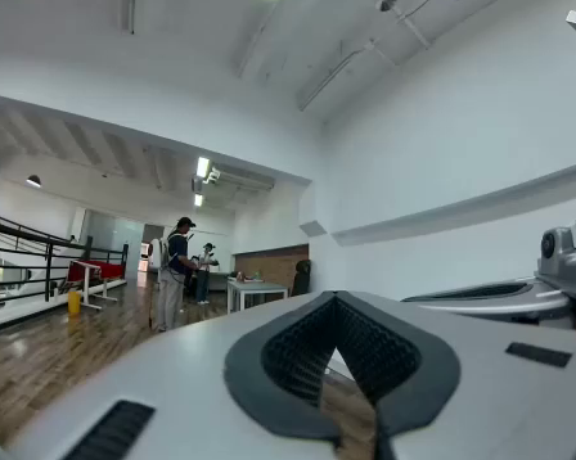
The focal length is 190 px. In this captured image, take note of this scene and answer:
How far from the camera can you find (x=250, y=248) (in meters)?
5.318

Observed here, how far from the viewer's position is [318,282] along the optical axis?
7.651 feet

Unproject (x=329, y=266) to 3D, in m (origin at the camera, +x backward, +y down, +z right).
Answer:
(-2.184, 0.425, 0.462)

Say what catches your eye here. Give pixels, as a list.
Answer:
- dark railing (12, 264)

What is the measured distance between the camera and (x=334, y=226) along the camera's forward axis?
2164 mm

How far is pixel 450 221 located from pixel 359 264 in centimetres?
105.0

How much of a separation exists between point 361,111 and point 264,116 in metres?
1.203

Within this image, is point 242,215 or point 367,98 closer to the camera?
point 367,98

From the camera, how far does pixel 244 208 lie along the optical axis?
6387mm

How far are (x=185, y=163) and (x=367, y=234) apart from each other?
494.8 centimetres

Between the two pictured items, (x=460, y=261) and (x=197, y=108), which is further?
(x=197, y=108)

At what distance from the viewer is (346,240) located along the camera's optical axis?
2203 mm

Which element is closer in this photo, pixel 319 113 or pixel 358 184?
pixel 358 184

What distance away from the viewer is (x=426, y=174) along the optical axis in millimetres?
1180

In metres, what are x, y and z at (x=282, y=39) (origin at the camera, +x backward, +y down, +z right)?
(-1.569, -2.075, -0.189)

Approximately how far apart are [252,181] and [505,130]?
426.8 cm

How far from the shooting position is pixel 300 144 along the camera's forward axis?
2362 millimetres

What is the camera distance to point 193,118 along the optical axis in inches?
71.79
